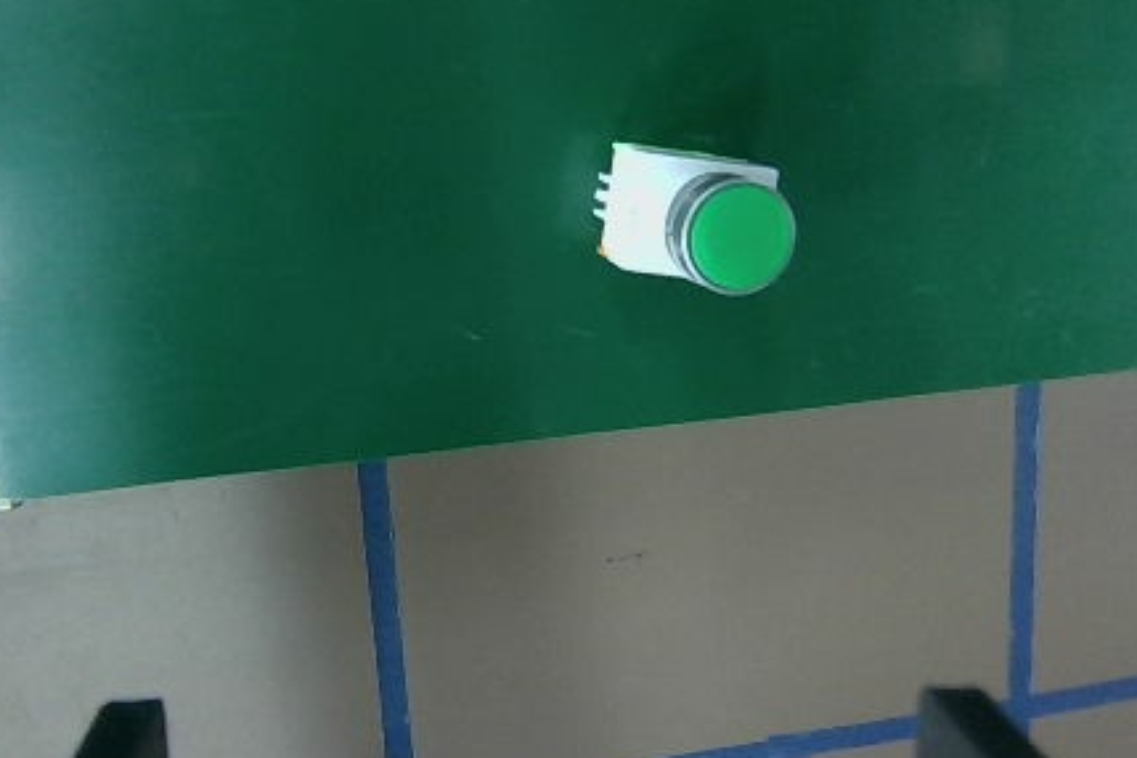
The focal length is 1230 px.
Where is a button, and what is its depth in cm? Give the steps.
Position in the image: (708, 216)
Edges: (692, 261), (791, 211)
Span in the image = √((791 - 692)² + (261 - 211)²) = 111 px
True span ≈ 2.7 cm
Depth = focal length · true span / span in the image = 1230 · 2.7 / 111 = 29.9 cm
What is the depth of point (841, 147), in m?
0.35
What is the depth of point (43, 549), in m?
0.41
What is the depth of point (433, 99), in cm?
32.9
